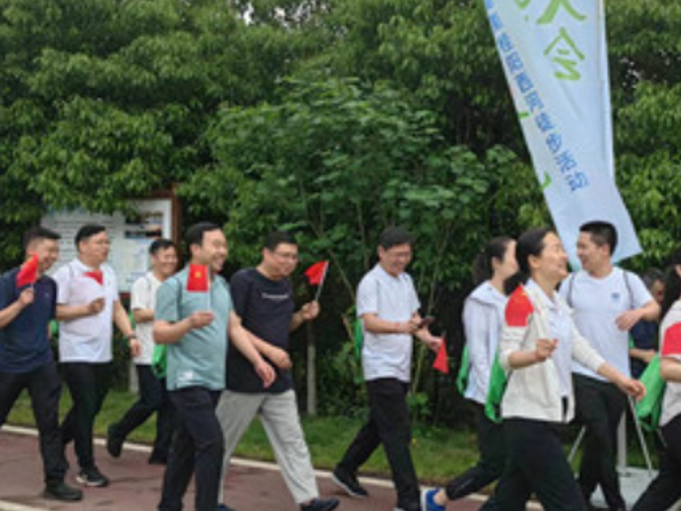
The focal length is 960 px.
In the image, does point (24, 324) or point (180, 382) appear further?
point (24, 324)

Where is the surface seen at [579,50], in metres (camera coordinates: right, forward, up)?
(1.75, 6.92, 1.50)

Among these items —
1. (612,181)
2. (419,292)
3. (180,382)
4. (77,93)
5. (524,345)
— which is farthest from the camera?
(77,93)

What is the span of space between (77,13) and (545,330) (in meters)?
10.6

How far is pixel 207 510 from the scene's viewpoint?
541 cm

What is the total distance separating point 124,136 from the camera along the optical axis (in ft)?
39.8

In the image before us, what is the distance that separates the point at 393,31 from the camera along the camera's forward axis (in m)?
9.87

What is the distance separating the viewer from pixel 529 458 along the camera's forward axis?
423 centimetres

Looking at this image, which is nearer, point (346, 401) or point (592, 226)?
point (592, 226)

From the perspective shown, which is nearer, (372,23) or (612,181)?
(612,181)

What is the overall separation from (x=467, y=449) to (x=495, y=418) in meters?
4.04

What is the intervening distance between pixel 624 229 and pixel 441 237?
3.02 m

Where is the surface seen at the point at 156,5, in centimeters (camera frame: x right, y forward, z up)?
(-245, 1290, 333)

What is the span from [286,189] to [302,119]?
0.83 meters

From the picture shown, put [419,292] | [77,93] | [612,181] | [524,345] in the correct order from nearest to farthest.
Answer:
[524,345] < [612,181] < [419,292] < [77,93]

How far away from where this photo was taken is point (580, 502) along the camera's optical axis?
414 centimetres

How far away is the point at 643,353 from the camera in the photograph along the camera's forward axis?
624cm

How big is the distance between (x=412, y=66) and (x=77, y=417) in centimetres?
485

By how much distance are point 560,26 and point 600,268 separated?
83.2 inches

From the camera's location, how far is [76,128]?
40.2 feet

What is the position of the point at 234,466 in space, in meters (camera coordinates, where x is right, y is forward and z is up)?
(-0.86, 7.92, -1.74)

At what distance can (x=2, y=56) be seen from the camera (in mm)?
13689

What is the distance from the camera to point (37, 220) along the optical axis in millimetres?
13156
